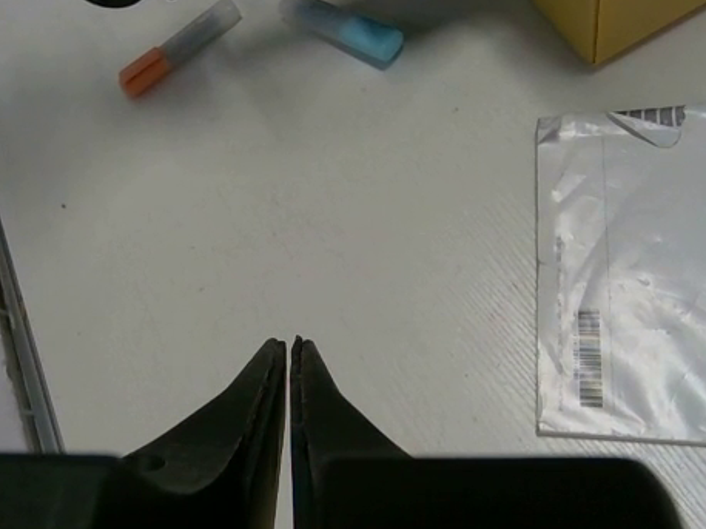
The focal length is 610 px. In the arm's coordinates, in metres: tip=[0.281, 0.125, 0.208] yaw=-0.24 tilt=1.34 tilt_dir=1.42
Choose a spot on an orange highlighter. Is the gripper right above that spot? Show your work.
Orange highlighter: pixel (216, 20)
Where the gripper would land: (427, 468)
Offset right in the image ≈ -0.145 m
Offset up in the image ≈ 0.363 m
Image right, in the arm's axes = (cos(yaw), sin(yaw)) = (cos(-0.24), sin(-0.24)) = (0.971, -0.238)
Image up, in the arm's axes = (-sin(yaw), cos(yaw)) = (0.238, 0.971)
Move = offset right × image right + offset up × image up = -0.145 × (0.971, -0.238) + 0.363 × (0.238, 0.971) = (-0.054, 0.387) m
Target = tip + move = (0.281, 0.125) + (-0.054, 0.387) = (0.227, 0.512) m
Length of the move = √((-0.054)² + 0.387²) = 0.391 m
Lined up (within 0.02 m)? 0.391 ≥ 0.02, so no
